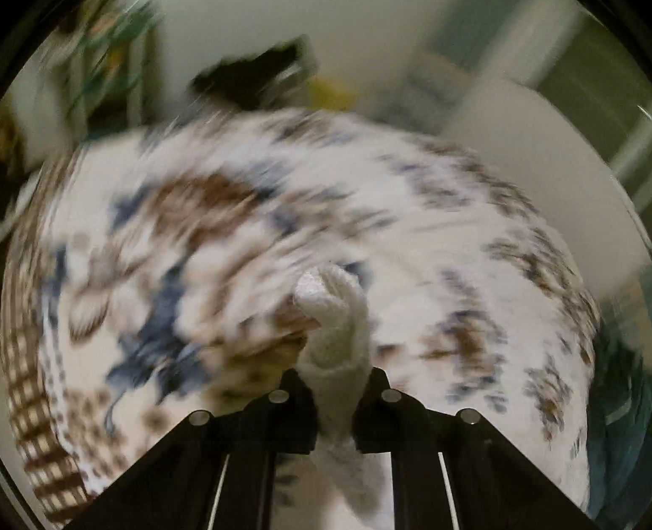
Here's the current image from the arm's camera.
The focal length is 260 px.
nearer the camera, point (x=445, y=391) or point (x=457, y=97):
Point (x=445, y=391).
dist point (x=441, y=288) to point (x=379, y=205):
17 cm.
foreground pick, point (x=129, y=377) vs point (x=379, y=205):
Point (x=129, y=377).
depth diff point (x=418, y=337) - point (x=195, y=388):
12 cm.
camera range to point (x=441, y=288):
38 cm.
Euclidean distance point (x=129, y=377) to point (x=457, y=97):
195 cm.
